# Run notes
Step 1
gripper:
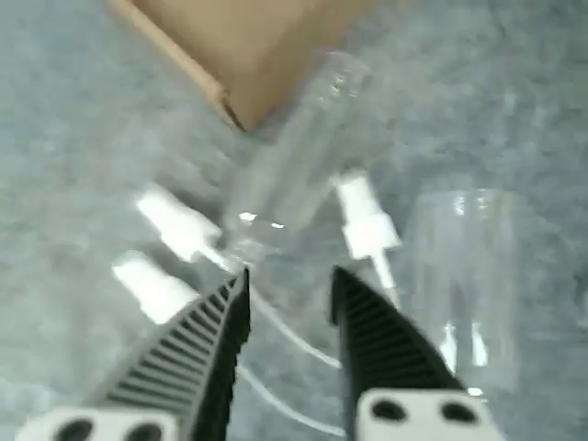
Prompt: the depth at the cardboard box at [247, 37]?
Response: Roughly 22.1 centimeters.

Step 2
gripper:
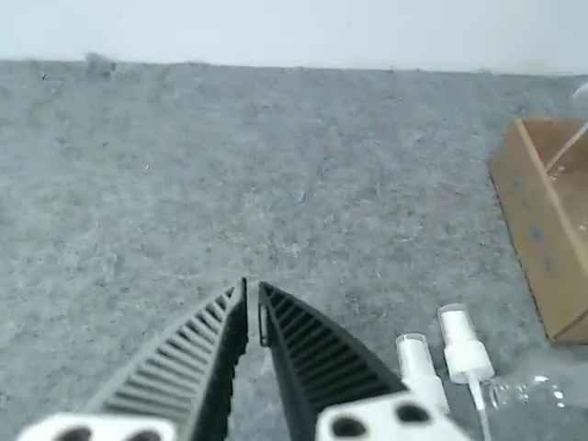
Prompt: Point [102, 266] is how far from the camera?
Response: That's 26.2 centimeters.

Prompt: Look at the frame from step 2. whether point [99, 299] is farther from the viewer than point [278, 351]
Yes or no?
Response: yes

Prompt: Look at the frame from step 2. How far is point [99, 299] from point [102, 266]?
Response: The distance is about 2.3 centimeters.

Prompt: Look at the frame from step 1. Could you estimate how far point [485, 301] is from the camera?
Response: Roughly 19.1 centimeters.

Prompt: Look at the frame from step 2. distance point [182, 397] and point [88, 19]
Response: Straight line: 41.4 centimeters.

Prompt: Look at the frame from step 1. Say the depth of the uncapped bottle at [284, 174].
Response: Maybe 20.6 centimeters.

